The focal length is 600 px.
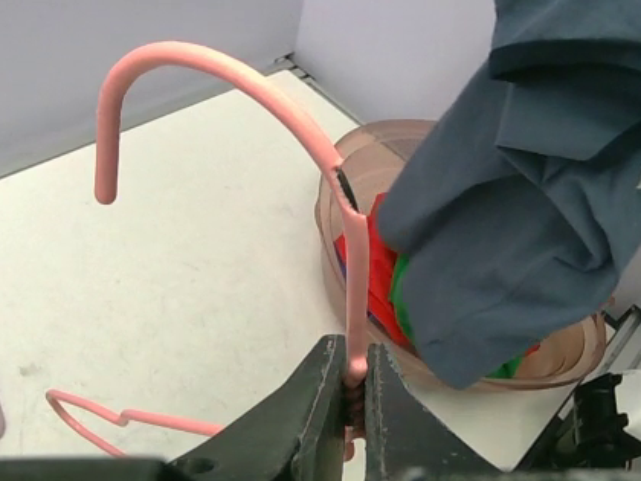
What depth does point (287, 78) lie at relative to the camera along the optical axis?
1.075 metres

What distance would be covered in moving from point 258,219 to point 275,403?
2.459 ft

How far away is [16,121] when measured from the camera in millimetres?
824

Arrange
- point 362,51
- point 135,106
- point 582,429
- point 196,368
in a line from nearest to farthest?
point 582,429
point 196,368
point 135,106
point 362,51

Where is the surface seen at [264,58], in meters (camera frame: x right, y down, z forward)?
(-0.096, -0.321, 1.103)

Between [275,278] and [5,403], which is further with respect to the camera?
[275,278]

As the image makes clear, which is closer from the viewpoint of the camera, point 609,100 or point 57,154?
point 609,100

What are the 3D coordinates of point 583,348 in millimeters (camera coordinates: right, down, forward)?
(317, 130, 690)

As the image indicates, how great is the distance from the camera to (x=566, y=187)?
41.1cm

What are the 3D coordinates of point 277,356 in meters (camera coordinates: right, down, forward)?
(-0.050, 0.137, 0.706)

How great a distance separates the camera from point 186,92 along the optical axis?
0.992 m

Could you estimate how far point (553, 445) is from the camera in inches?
26.85

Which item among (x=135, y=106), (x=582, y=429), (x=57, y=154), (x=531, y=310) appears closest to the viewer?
(x=531, y=310)

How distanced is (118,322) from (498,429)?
46.3cm

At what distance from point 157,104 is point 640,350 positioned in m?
0.811

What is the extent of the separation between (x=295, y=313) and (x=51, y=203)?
339 mm

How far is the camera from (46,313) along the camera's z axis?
689mm

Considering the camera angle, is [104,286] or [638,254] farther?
[638,254]

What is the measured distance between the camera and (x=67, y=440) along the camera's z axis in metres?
0.601

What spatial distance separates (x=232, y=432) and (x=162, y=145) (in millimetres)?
857

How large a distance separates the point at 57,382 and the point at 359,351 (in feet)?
1.947

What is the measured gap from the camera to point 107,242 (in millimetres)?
770

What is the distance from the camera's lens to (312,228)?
33.51 inches
